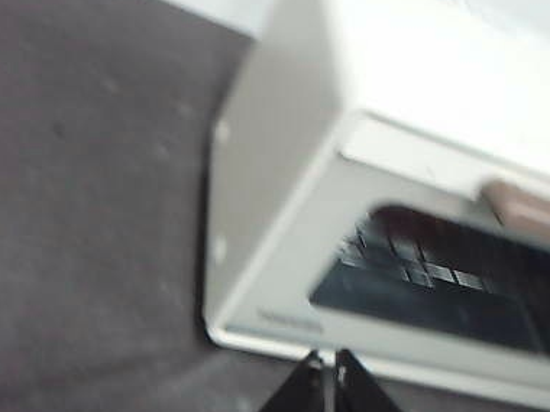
<question>Given the spot at pixel x=379, y=125 and the spot at pixel x=285, y=55, return the one farther from the camera.</question>
<answer>spot at pixel x=285, y=55</answer>
<question>From the spot at pixel x=255, y=194, how far is the spot at pixel x=285, y=55, in millimetres?</question>
<answer>84</answer>
<question>Estimate how far from the lens the spot at pixel x=255, y=194 is. Answer in millimetres.</question>
<answer>356</answer>
<question>Kindly provide the distance between the spot at pixel x=349, y=312 and the spot at pixel x=489, y=312. Answer in millimetres.</question>
<answer>190</answer>
<question>Is the spot at pixel x=349, y=312 or the spot at pixel x=489, y=312 the nearer one?</question>
<answer>spot at pixel x=349, y=312</answer>
<question>Is the spot at pixel x=226, y=408 less than 910 millimetres away from where the picture was taken? Return a boolean.</question>
<answer>True</answer>
